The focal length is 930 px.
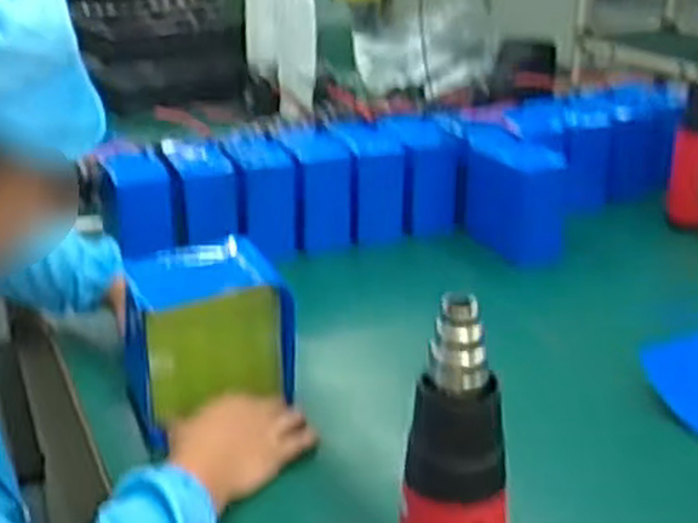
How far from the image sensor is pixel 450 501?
1.955ft

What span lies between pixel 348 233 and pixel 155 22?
1010 mm

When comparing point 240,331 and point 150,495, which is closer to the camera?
point 150,495

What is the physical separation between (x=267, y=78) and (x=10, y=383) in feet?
2.561

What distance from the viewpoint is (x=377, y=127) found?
1.363 meters

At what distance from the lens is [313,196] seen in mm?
1285

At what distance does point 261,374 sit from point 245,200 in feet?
1.239

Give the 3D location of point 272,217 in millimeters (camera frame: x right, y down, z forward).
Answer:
(-107, -62, 1271)

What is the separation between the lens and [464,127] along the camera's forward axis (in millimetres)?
1342

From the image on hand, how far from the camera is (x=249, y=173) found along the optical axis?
1.242 m

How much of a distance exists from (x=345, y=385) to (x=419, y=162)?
359 mm

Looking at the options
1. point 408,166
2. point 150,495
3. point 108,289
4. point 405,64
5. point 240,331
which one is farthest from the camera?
point 405,64

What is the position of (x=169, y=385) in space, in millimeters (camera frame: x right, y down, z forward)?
(-177, 121, 907)

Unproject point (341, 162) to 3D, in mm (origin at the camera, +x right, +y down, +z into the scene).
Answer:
(-12, -137, 1271)

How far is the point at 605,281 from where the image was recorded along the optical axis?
4.915ft

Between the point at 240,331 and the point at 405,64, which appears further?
the point at 405,64

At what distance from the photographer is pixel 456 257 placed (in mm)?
1318

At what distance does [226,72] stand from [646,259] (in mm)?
999

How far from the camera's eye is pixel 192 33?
6.662 feet

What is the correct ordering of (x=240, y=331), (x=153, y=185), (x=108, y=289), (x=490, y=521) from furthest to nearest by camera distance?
(x=153, y=185)
(x=108, y=289)
(x=240, y=331)
(x=490, y=521)

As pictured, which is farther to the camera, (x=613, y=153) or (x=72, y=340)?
(x=613, y=153)

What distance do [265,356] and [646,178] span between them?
748 millimetres

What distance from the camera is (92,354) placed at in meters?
1.064
